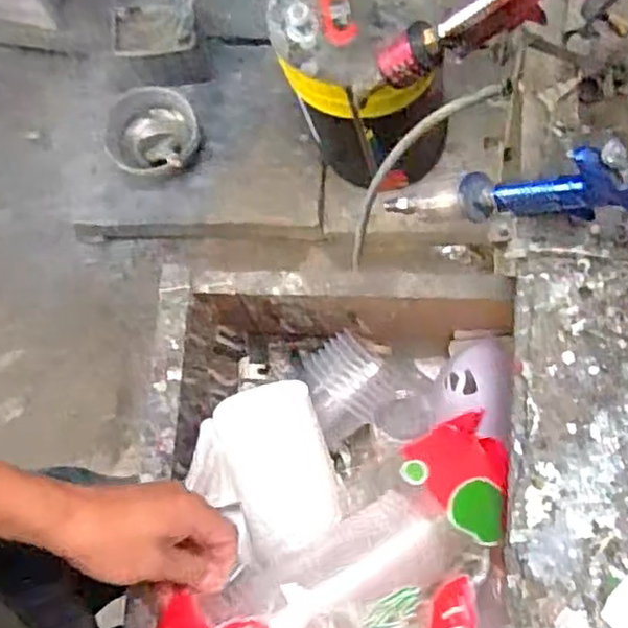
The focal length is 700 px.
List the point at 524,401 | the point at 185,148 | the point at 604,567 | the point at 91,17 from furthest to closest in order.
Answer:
the point at 91,17 > the point at 185,148 > the point at 524,401 > the point at 604,567

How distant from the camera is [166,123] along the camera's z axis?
5.002 ft

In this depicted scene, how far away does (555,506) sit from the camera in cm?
45.2

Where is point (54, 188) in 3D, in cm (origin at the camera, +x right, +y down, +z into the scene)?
(-52.2, -25.1, 164.0)

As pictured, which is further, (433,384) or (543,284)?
(433,384)

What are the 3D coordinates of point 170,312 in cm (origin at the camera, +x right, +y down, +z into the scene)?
(-11.7, 0.2, 64.0)

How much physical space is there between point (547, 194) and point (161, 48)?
3.989 ft

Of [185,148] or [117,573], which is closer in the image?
[117,573]

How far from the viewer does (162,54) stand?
5.035 ft

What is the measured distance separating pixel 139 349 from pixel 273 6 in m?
0.75

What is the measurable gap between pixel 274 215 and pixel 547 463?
111.1 centimetres

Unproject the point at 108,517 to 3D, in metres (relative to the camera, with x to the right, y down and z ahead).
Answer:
(-0.123, 0.127, 0.451)

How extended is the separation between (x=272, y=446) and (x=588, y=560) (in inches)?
11.61

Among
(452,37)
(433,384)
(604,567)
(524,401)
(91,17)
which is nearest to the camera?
(604,567)

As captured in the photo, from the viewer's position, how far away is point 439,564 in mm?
515

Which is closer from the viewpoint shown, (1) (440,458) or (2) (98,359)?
(1) (440,458)

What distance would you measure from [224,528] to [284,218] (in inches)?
41.37

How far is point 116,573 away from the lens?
1.480 ft

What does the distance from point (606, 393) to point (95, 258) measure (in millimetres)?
1294

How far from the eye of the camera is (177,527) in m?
0.48

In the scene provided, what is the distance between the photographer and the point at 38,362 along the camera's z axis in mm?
1563

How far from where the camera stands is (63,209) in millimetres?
1607

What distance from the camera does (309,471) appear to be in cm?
62.2
